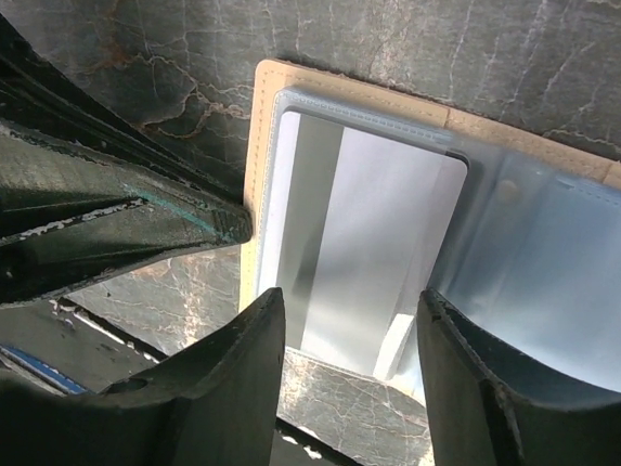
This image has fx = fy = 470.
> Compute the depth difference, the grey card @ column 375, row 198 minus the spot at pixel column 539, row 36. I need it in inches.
From the camera, the grey card @ column 375, row 198 is more distant than the spot at pixel column 539, row 36 by 1.1 in.
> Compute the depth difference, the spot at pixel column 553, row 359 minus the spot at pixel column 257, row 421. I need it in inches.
From the camera, the spot at pixel column 553, row 359 is more distant than the spot at pixel column 257, row 421 by 1.5 in.
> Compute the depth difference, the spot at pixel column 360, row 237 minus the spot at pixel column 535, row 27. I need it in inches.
From the camera, the spot at pixel column 360, row 237 is more distant than the spot at pixel column 535, row 27 by 1.4 in.
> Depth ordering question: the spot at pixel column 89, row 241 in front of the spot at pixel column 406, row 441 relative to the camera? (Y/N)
Y.
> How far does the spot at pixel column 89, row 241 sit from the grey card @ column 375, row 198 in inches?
Taking depth into account, the grey card @ column 375, row 198 and the spot at pixel column 89, row 241 are 3.5 in apart.
